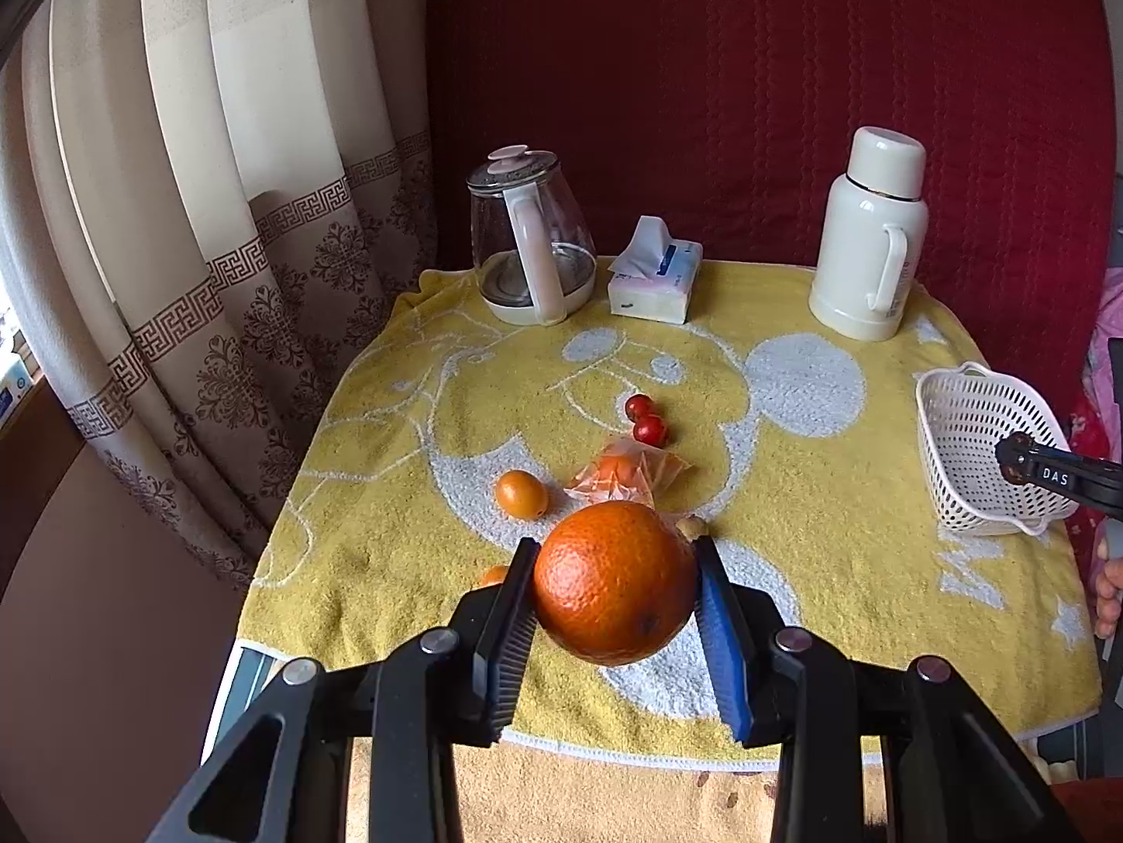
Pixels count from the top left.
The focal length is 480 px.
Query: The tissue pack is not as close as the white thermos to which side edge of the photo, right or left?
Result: Right
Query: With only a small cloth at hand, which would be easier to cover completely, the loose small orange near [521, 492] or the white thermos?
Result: The loose small orange
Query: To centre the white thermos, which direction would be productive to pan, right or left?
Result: Right
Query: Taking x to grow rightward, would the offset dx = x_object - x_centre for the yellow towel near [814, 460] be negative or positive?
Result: Positive
